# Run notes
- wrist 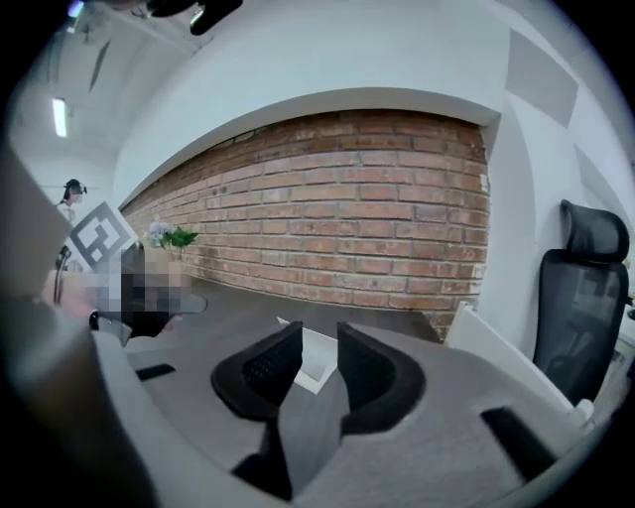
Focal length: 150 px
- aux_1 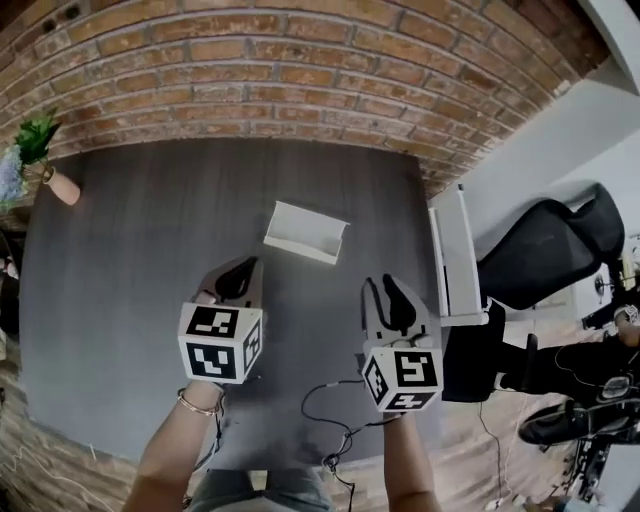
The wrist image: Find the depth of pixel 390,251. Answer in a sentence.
It's roughly 0.445m from the lens.

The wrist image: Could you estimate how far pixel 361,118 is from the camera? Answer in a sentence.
It's roughly 0.411m from the lens.

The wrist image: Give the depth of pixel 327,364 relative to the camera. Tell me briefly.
0.231m from the camera.

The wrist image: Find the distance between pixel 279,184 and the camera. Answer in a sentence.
I'd estimate 0.519m.

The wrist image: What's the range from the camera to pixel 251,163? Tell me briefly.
Roughly 0.542m from the viewpoint.

